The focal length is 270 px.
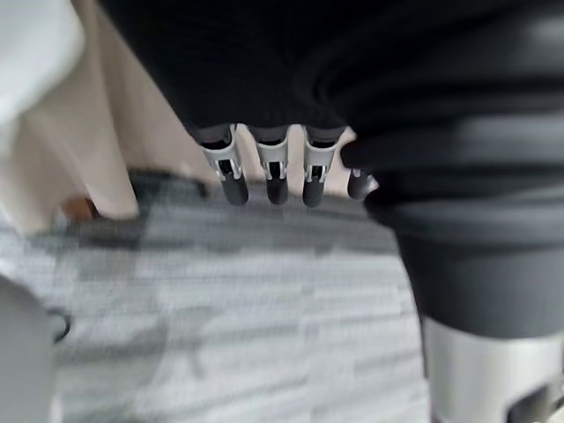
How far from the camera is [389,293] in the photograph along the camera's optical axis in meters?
0.841

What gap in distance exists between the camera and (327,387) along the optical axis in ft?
2.246

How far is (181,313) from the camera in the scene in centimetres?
55.4

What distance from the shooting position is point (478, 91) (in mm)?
50

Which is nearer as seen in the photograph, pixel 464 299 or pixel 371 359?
pixel 464 299

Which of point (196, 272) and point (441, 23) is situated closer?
point (441, 23)

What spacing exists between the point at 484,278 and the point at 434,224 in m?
0.018

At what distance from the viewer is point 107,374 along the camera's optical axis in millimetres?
485

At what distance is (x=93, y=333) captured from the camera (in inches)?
19.10

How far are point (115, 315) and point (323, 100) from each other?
0.587 meters

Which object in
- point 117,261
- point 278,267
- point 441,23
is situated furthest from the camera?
point 278,267

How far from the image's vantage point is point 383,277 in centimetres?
83.9

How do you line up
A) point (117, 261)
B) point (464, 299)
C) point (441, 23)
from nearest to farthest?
point (441, 23) → point (464, 299) → point (117, 261)

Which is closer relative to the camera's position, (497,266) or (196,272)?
(497,266)

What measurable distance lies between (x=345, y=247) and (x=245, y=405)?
0.460m

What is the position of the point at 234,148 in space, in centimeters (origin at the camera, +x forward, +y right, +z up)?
(13.4, -2.7, 3.6)

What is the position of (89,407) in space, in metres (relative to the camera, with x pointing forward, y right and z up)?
(0.467, -0.352, -0.331)

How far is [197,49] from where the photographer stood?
0.067m

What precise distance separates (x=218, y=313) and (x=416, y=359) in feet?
2.209

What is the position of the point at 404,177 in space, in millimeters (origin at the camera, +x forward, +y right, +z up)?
(66, 29, 10)

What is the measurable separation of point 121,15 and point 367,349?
0.859 m

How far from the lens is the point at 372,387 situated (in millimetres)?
754

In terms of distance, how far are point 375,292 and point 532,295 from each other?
0.806 m
